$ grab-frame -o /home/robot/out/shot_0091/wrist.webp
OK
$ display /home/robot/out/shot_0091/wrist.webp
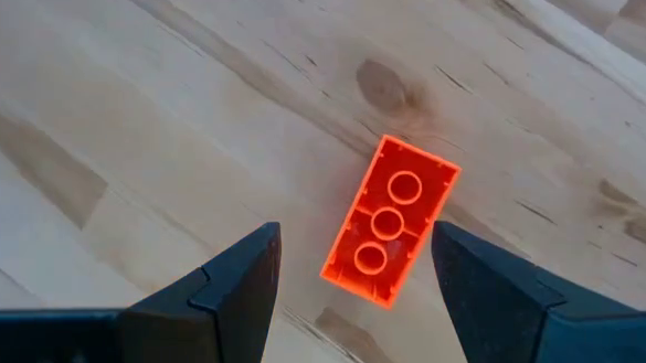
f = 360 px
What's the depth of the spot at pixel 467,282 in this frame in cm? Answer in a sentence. The depth at the spot at pixel 467,282 is 8.3 centimetres.
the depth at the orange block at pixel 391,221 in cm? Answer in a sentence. The photo places the orange block at pixel 391,221 at a depth of 14.4 centimetres.
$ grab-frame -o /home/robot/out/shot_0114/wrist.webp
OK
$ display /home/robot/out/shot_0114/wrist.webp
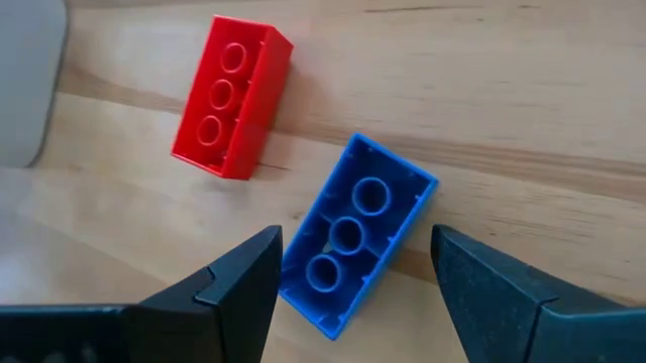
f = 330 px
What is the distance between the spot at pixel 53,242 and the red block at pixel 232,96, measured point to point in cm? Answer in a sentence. The red block at pixel 232,96 lies at a distance from the spot at pixel 53,242 of about 17.1 centimetres.
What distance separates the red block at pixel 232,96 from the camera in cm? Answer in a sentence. The red block at pixel 232,96 sits 13.4 centimetres from the camera.
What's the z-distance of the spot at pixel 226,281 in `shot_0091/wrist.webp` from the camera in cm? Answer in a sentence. The spot at pixel 226,281 in `shot_0091/wrist.webp` sits 6.9 centimetres from the camera.
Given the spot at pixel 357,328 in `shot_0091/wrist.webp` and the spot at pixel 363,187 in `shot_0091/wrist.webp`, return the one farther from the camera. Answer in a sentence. Between the spot at pixel 357,328 in `shot_0091/wrist.webp` and the spot at pixel 363,187 in `shot_0091/wrist.webp`, the object deeper in the scene is the spot at pixel 357,328 in `shot_0091/wrist.webp`.
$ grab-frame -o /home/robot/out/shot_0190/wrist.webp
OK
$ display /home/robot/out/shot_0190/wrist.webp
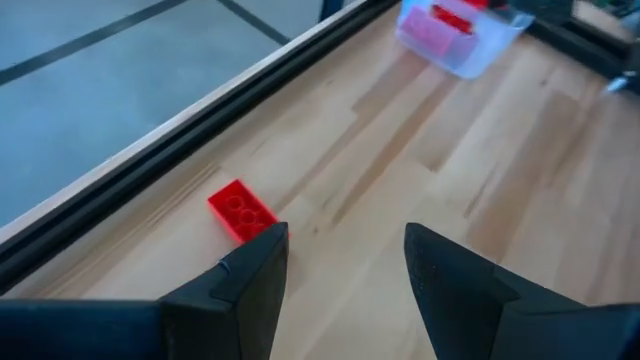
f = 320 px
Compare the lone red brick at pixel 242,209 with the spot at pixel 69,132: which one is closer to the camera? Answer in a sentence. When the lone red brick at pixel 242,209 and the spot at pixel 69,132 are compared by distance to the camera, the closer is the lone red brick at pixel 242,209.
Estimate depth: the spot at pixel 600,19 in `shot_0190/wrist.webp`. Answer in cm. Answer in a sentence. The photo places the spot at pixel 600,19 in `shot_0190/wrist.webp` at a depth of 50.0 centimetres.
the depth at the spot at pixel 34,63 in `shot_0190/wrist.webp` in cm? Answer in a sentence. Seen from the camera, the spot at pixel 34,63 in `shot_0190/wrist.webp` lies at a depth of 135.1 centimetres.
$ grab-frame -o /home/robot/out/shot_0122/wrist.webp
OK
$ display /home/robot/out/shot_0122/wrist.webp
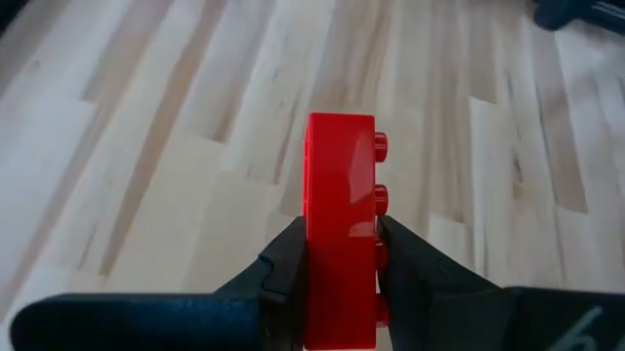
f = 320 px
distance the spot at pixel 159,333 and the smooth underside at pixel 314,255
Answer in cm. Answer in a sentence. The segment joining the spot at pixel 159,333 and the smooth underside at pixel 314,255 has a length of 5.6 centimetres.
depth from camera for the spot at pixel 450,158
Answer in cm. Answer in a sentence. Relative to the camera, the spot at pixel 450,158 sits at a depth of 29.9 centimetres.
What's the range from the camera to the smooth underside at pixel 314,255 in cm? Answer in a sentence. The distance from the camera to the smooth underside at pixel 314,255 is 8.8 centimetres.
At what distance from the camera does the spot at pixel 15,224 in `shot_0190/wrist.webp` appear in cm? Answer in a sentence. The distance from the camera to the spot at pixel 15,224 in `shot_0190/wrist.webp` comes out to 23.4 centimetres.
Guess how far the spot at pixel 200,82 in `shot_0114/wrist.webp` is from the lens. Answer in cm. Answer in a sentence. The spot at pixel 200,82 in `shot_0114/wrist.webp` is at a depth of 13.9 centimetres.
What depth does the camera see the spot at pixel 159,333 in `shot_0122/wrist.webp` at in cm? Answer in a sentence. Along the camera's viewing axis, the spot at pixel 159,333 in `shot_0122/wrist.webp` is 3.5 centimetres out.
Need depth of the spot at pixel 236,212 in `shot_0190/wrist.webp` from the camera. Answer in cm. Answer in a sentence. The camera is separated from the spot at pixel 236,212 in `shot_0190/wrist.webp` by 25.1 centimetres.
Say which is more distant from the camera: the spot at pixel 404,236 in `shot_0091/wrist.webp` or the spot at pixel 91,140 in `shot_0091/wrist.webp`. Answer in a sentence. Between the spot at pixel 404,236 in `shot_0091/wrist.webp` and the spot at pixel 91,140 in `shot_0091/wrist.webp`, the more distant from the lens is the spot at pixel 91,140 in `shot_0091/wrist.webp`.
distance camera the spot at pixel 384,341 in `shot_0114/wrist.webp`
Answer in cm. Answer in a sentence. The estimated depth of the spot at pixel 384,341 in `shot_0114/wrist.webp` from the camera is 12.5 centimetres.
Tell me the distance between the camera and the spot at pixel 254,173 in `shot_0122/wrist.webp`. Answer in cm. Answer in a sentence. In camera coordinates, the spot at pixel 254,173 in `shot_0122/wrist.webp` has a depth of 24.9 centimetres.
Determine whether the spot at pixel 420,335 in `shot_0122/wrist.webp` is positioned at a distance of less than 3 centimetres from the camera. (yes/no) No.
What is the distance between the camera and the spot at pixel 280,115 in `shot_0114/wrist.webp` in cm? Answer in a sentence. The spot at pixel 280,115 in `shot_0114/wrist.webp` is at a depth of 15.0 centimetres.
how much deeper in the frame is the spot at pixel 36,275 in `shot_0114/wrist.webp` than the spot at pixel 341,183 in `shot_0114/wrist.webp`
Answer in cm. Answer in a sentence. Compared with the spot at pixel 341,183 in `shot_0114/wrist.webp`, the spot at pixel 36,275 in `shot_0114/wrist.webp` is farther from the lens by 9.6 centimetres.
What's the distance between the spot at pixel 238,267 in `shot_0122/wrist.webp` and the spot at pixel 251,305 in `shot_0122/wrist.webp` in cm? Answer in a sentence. The real-world distance between the spot at pixel 238,267 in `shot_0122/wrist.webp` and the spot at pixel 251,305 in `shot_0122/wrist.webp` is approximately 19.9 centimetres.
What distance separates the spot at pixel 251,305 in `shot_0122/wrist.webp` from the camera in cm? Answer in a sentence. The spot at pixel 251,305 in `shot_0122/wrist.webp` appears at a camera distance of 3.5 centimetres.
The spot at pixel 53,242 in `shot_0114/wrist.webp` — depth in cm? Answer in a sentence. The spot at pixel 53,242 in `shot_0114/wrist.webp` is at a depth of 20.6 centimetres.
